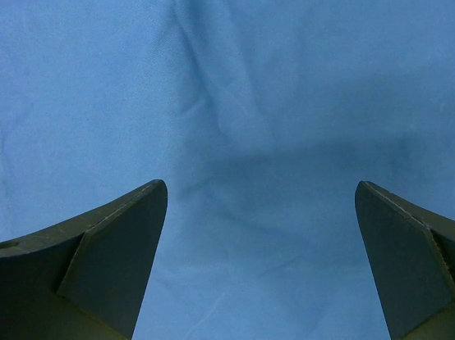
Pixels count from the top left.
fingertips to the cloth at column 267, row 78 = 0.097 m.
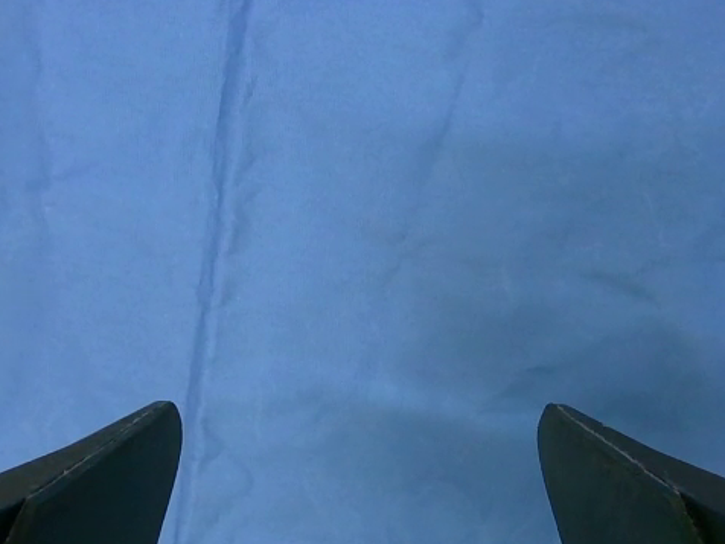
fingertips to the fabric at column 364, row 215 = 0.132 m.
